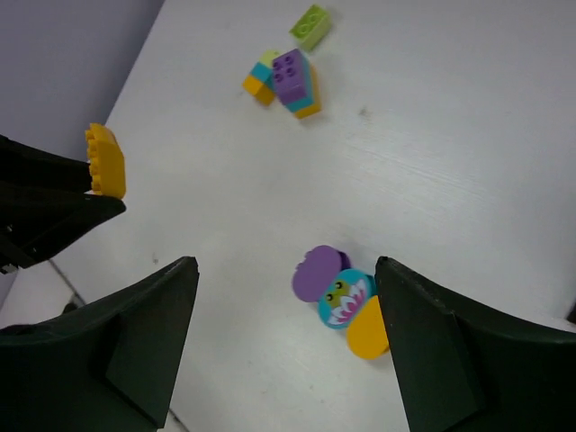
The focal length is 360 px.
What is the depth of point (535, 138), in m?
0.32
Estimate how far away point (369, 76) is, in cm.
40.9
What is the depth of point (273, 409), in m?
0.38
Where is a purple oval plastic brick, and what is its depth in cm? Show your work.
Position in the image: (325, 261)
Edges: (295, 294), (338, 250)
Apparent span = sqrt((338 - 295)^2 + (294 - 250)^2) = 62 px
Actual span: about 6.3 cm
Depth = focal length * actual span / apparent span = 360 * 6.3 / 62 = 36.6 cm
